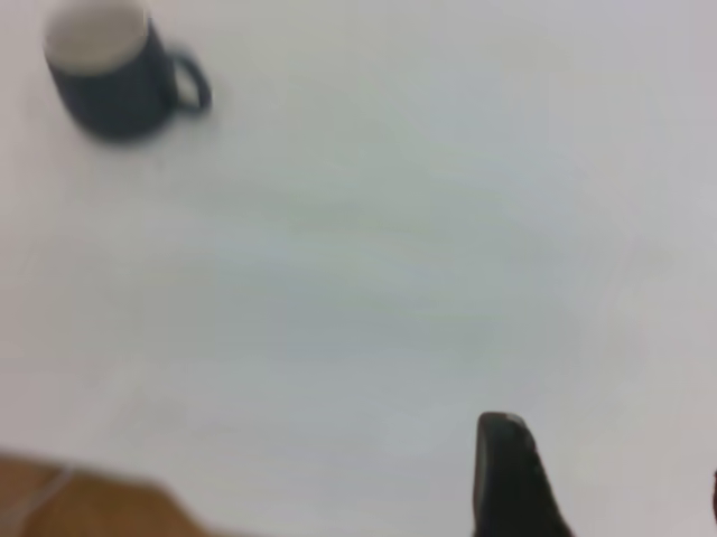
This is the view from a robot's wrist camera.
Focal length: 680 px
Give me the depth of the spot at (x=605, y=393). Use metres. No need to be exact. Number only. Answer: 0.47
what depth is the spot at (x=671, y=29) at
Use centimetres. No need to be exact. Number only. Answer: 61
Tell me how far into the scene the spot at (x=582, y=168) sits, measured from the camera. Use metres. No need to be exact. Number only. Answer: 0.55
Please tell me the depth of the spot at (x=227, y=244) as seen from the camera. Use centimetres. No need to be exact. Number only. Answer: 53
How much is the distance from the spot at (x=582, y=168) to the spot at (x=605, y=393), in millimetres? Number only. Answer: 185
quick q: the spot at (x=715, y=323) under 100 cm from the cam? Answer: yes
